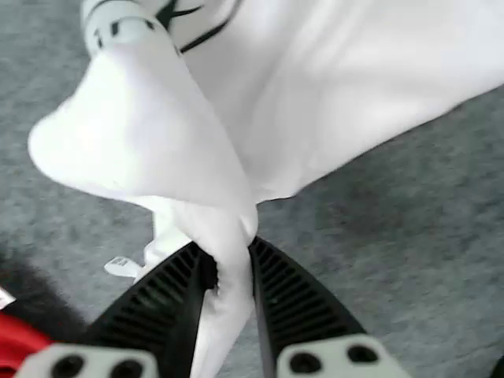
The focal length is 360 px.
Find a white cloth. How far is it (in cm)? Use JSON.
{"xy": [309, 83], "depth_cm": 16.9}
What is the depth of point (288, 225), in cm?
22.2
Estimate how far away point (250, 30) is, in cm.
17.0
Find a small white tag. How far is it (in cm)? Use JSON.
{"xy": [121, 267], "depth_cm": 23.3}
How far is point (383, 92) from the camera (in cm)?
16.9
